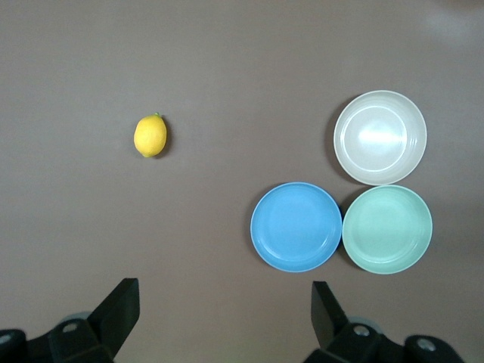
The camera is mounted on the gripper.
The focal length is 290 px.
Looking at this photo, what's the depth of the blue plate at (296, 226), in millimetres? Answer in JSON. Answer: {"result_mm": 648}
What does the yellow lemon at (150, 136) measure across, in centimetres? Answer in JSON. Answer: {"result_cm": 6.9}
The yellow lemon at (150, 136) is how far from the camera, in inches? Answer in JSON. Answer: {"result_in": 22.6}
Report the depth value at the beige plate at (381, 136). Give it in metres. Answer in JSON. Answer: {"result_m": 0.628}
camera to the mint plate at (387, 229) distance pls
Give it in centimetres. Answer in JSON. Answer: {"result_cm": 64.8}
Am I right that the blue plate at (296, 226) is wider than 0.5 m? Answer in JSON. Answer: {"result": false}
